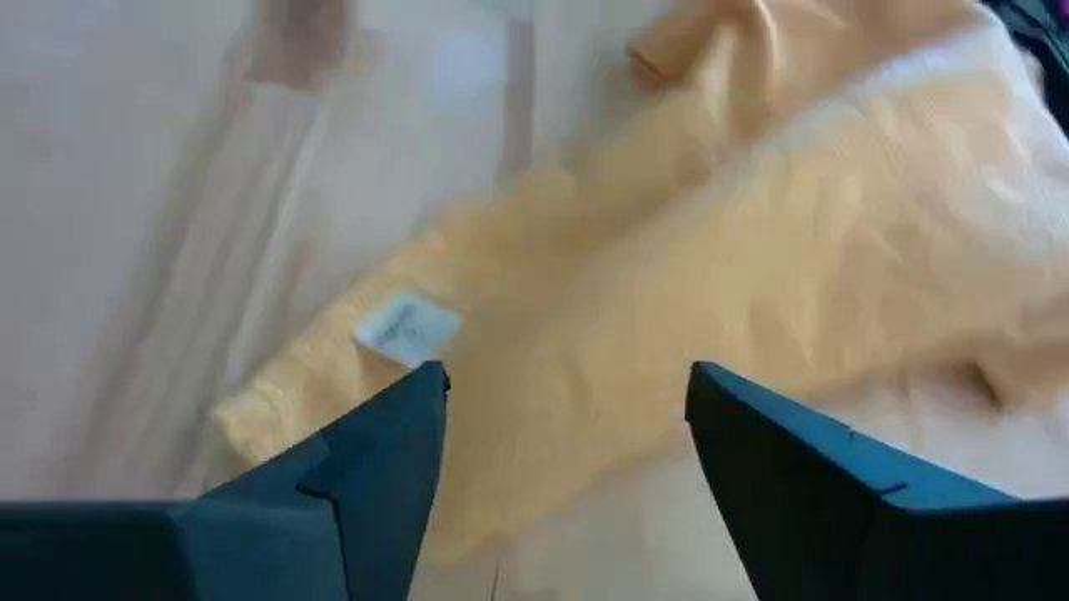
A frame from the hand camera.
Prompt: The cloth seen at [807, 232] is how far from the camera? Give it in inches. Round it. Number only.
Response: 8

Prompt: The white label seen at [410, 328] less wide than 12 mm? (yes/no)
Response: no

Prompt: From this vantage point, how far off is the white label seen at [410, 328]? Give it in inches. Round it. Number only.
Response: 8

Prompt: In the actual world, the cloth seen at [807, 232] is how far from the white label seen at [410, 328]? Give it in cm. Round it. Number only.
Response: 16

